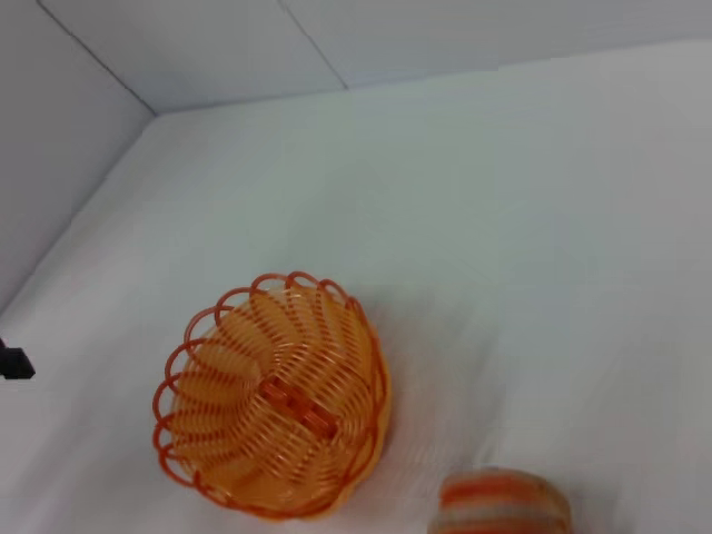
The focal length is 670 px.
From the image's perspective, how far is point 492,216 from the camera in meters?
0.404

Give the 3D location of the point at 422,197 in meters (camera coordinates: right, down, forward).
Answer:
(0.040, -0.049, 0.457)

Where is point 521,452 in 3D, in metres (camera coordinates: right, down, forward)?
(0.070, 0.082, 0.302)

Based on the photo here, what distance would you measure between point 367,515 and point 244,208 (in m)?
0.341

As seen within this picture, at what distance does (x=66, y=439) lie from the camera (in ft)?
1.783

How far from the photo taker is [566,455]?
288 millimetres

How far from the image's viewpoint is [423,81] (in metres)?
0.541

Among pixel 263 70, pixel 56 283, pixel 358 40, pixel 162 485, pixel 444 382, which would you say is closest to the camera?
pixel 444 382

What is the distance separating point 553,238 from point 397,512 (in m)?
0.164

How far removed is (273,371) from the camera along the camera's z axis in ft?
1.346

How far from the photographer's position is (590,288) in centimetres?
33.2

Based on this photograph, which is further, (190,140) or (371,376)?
(190,140)

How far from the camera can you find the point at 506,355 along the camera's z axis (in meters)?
0.337

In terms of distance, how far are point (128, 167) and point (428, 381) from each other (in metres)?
0.626

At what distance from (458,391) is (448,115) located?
236 millimetres

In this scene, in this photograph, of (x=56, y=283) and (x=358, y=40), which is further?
(x=56, y=283)

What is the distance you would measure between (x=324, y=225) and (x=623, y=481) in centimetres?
29.8

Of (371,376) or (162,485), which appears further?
(162,485)

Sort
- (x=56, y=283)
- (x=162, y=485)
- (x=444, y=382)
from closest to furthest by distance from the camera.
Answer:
1. (x=444, y=382)
2. (x=162, y=485)
3. (x=56, y=283)

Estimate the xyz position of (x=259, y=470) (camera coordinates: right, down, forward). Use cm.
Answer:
(-5.6, 10.8, 36.3)

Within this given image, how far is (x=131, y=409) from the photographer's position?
51.3 cm

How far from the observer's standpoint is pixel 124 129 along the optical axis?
2.874ft

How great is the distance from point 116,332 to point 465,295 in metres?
0.360
